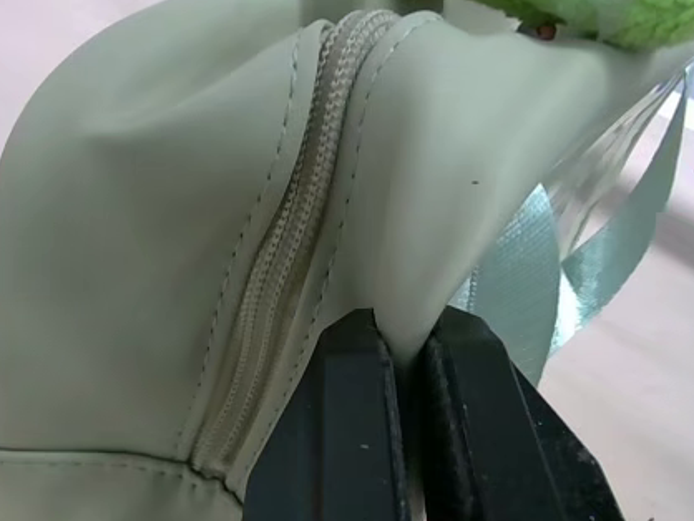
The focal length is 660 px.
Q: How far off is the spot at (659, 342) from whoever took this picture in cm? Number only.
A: 34.3
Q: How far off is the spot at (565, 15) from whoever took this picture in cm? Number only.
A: 10.6
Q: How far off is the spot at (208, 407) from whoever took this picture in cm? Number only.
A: 11.5
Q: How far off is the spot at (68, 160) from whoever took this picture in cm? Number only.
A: 10.3
